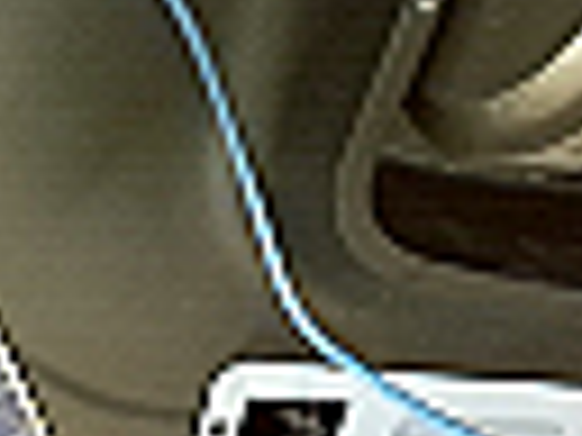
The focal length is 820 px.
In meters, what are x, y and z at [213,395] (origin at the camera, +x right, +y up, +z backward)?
(-0.027, -0.060, -0.280)

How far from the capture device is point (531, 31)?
0.195 metres

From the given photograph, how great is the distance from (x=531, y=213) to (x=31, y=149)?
0.603 ft

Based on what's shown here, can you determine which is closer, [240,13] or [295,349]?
[240,13]

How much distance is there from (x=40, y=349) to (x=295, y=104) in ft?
0.362

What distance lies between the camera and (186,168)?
241 mm

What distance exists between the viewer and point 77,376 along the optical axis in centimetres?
26.0

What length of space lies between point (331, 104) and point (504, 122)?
48 millimetres

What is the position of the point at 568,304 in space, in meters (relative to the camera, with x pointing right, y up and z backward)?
(0.088, -0.027, -0.284)

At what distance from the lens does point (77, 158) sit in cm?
22.7

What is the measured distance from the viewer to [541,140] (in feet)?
0.650

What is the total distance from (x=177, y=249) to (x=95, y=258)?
0.026 m

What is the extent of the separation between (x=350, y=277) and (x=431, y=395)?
2.63 inches

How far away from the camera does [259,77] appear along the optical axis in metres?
0.234

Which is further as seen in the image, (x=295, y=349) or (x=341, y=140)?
(x=295, y=349)

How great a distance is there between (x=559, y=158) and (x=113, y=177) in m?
0.118

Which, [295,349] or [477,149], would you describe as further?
[295,349]

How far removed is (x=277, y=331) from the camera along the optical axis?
28.0 centimetres

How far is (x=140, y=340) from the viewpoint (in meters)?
0.263

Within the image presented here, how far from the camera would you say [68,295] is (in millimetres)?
245

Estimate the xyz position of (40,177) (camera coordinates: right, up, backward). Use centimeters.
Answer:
(-7.2, 1.2, -22.5)
